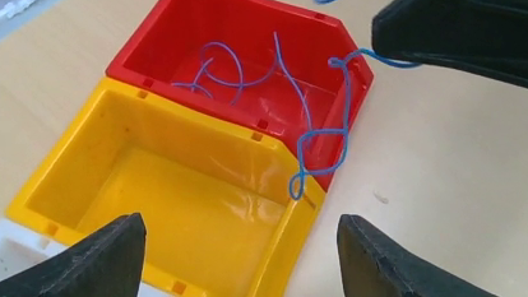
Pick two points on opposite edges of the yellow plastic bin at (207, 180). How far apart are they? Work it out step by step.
Physical size: about 17.9 cm
Edge pixels: (61, 138), (296, 256)
Apparent size = sqrt((296 - 61)^2 + (256 - 138)^2) = 263 px
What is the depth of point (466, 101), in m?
0.451
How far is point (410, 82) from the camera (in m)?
0.460
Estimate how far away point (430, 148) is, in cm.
42.8
